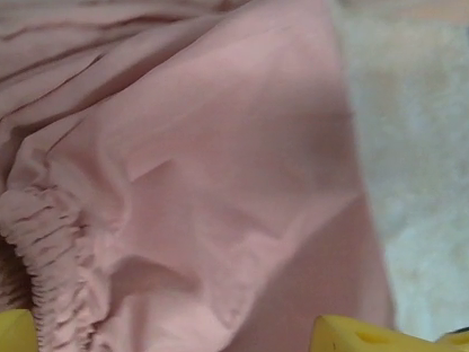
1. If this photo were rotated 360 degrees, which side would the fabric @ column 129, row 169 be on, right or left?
left
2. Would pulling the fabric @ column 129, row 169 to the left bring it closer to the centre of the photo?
no
